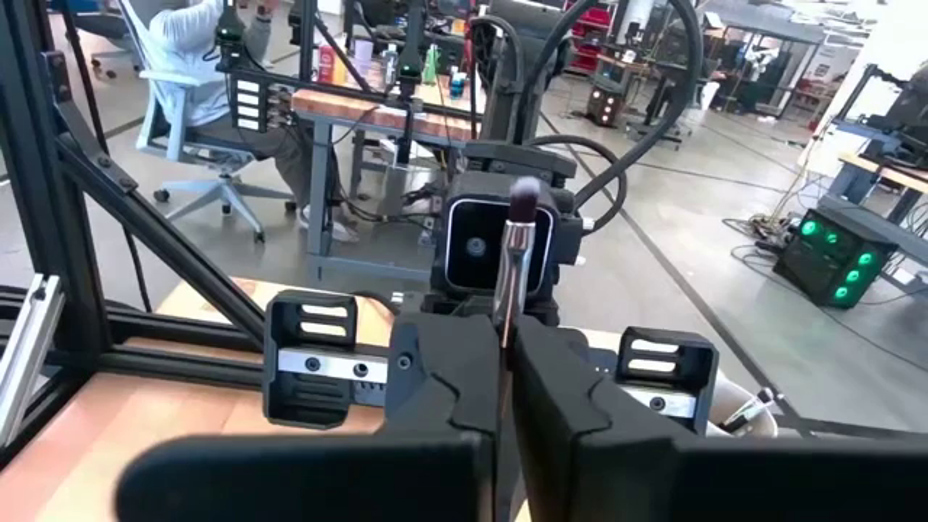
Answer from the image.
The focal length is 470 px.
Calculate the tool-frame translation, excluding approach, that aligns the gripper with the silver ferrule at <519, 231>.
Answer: 0.002 m right and 0.026 m up
